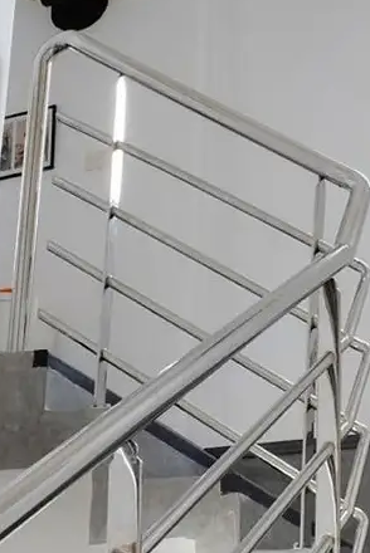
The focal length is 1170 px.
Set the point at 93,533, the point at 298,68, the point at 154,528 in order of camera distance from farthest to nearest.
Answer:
the point at 298,68, the point at 93,533, the point at 154,528

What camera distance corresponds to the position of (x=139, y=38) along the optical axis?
516cm

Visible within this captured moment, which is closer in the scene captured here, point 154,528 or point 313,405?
point 154,528

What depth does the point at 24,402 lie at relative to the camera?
8.29ft

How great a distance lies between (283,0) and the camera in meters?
5.02

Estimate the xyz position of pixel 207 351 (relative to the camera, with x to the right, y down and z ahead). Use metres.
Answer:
(0.03, 0.10, 1.52)

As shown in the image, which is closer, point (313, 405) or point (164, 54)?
point (313, 405)

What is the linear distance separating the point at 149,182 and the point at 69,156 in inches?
18.0

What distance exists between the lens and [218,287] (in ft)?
15.3

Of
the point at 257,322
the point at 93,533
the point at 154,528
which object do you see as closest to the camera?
the point at 154,528

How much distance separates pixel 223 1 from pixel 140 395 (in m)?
4.04

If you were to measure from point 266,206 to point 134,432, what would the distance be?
11.2ft

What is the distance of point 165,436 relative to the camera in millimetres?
2595

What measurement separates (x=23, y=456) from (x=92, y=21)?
3195mm

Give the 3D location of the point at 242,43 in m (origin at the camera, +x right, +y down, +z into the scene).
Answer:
(0.24, -0.98, 5.03)

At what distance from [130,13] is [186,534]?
3.24 metres

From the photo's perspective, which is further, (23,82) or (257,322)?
(23,82)

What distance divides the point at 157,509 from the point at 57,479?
142cm

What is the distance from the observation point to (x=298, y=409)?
168 inches

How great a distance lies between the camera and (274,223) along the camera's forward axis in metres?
2.62

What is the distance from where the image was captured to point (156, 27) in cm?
514

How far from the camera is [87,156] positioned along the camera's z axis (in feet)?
14.5

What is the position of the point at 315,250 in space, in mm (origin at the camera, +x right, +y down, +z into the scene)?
(280, -55, 2518)
